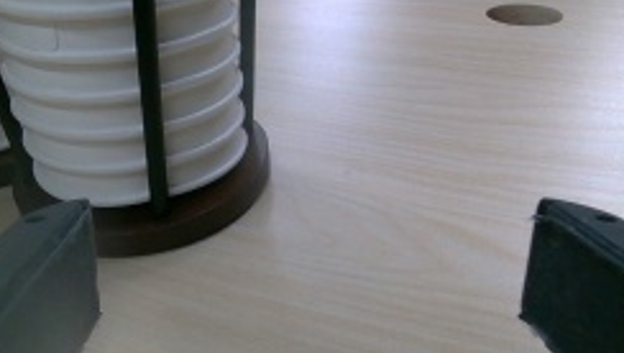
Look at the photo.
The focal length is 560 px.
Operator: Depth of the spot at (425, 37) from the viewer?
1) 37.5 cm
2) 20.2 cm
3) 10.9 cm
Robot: 1
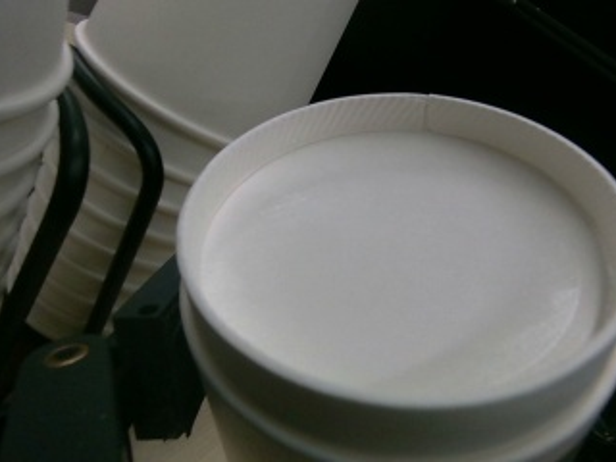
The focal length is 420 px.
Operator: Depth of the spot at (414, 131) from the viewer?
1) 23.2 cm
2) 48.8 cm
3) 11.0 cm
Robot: 3
